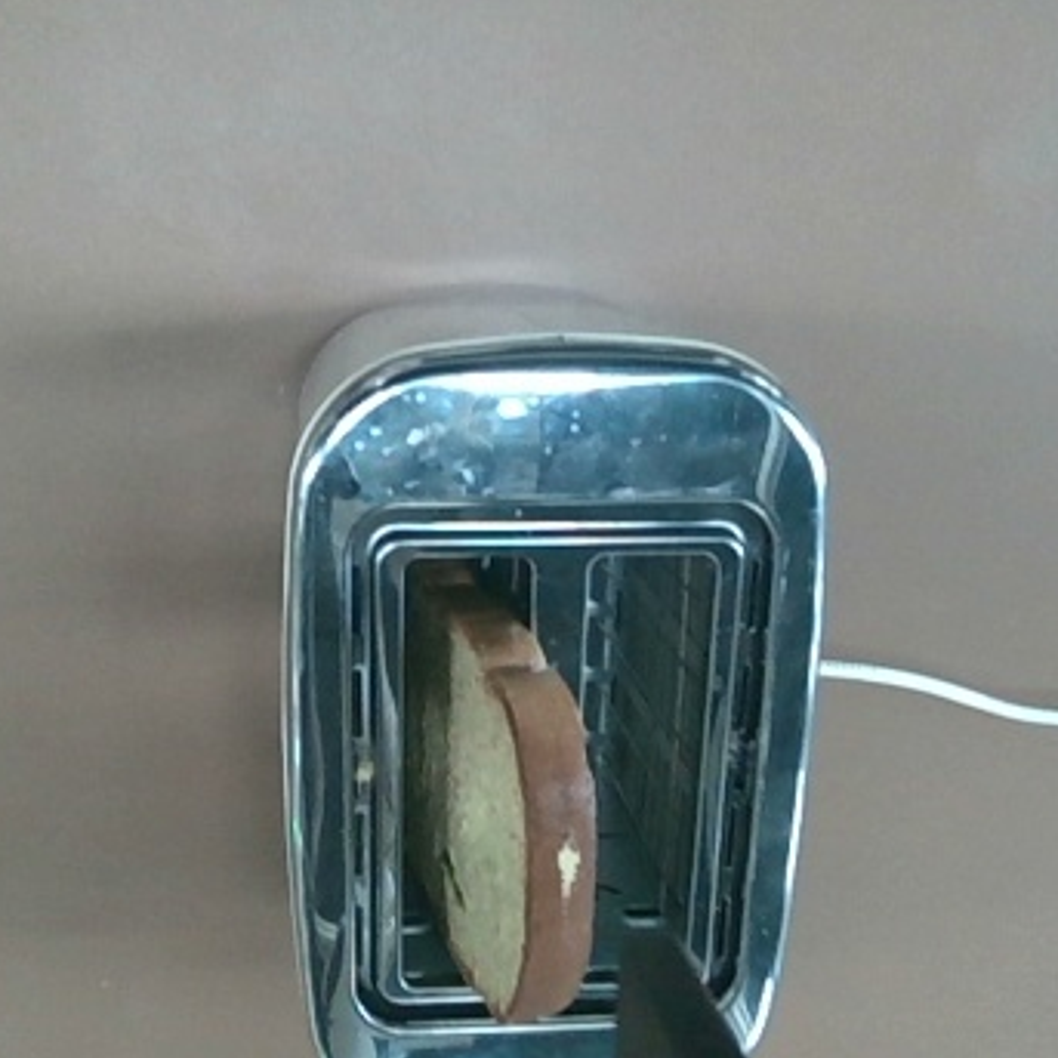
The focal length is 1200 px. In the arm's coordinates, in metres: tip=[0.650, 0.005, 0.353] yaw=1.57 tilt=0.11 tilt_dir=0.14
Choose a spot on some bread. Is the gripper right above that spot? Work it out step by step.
Bread: at (498, 781)
Spot straight below the gripper: (304, 594)
Gap right in the picture ≈ 0.051 m
Gap up in the picture ≈ -0.041 m
Picture right, in the arm's axes = (cos(yaw), sin(yaw)) = (cos(1.57), sin(1.57)) = (0.001, 1.000)
Picture up, in the arm's axes = (-sin(yaw), cos(yaw)) = (-1.000, 0.001)
Move = gap right × picture right + gap up × picture up = 0.051 × (0.001, 1.000) + (-0.041) × (-1.000, 0.001) = (0.041, 0.051) m
New position = tip + move = (0.650, 0.005) + (0.041, 0.051) = (0.691, 0.056) m
Length of the move = √(0.041² + 0.051²) = 0.065 m
Lined up (within 0.02 m)? 0.065 ≥ 0.02, so no
